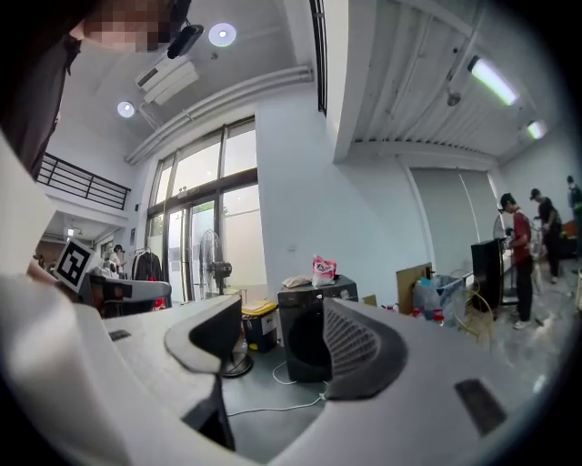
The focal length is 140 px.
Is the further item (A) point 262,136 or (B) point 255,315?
(A) point 262,136

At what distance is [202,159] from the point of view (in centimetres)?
281.6

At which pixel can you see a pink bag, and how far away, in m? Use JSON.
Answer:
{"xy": [323, 269], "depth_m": 1.081}

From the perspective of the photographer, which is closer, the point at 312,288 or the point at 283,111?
the point at 312,288

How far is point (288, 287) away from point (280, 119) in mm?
2837

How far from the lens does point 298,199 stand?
187.6 cm

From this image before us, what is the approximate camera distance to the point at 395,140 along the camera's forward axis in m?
1.631

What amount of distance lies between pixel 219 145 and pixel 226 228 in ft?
6.941

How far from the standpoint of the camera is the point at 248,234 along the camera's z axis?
2.275 meters

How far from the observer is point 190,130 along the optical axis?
104.66 inches

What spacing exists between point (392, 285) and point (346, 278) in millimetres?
991

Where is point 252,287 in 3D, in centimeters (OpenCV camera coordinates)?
(-55.6, 89.2, 211.0)

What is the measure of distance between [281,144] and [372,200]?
1693mm

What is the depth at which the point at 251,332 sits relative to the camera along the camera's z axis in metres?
1.388

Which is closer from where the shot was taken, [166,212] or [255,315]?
[255,315]

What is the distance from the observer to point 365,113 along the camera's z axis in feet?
4.063

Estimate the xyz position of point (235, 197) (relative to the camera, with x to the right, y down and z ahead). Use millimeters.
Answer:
(-974, -649, 2469)

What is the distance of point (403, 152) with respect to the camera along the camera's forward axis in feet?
5.358
